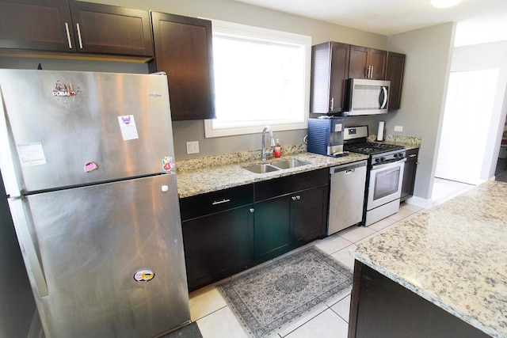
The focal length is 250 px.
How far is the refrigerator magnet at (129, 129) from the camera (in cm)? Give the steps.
Opposite edges: (125, 115), (131, 140)
Real size ≈ 14.1 cm
Size in the image = √((131 − 125)² + (140 − 115)²) = 26 px
Distance from the camera = focal length × real size ÷ size in the image = 250 × 14.1 ÷ 26 = 135.6 cm
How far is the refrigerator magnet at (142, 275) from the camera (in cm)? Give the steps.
Opposite edges: (133, 276), (155, 274)
Real size ≈ 13.9 cm
Size in the image = √((155 − 133)² + (276 − 274)²) = 22 px
Distance from the camera = focal length × real size ÷ size in the image = 250 × 13.9 ÷ 22 = 158.0 cm
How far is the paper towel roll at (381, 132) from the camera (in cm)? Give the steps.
Opposite edges: (382, 121), (379, 141)
Real size ≈ 32.5 cm
Size in the image = √((382 − 379)² + (141 − 121)²) = 20 px
Distance from the camera = focal length × real size ÷ size in the image = 250 × 32.5 ÷ 20 = 406.2 cm
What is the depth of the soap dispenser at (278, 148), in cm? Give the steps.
Opposite edges: (277, 139), (277, 157)
Real size ≈ 22.1 cm
Size in the image = 157 − 139 = 18 px
Distance from the camera = focal length × real size ÷ size in the image = 250 × 22.1 ÷ 18 = 306.9 cm
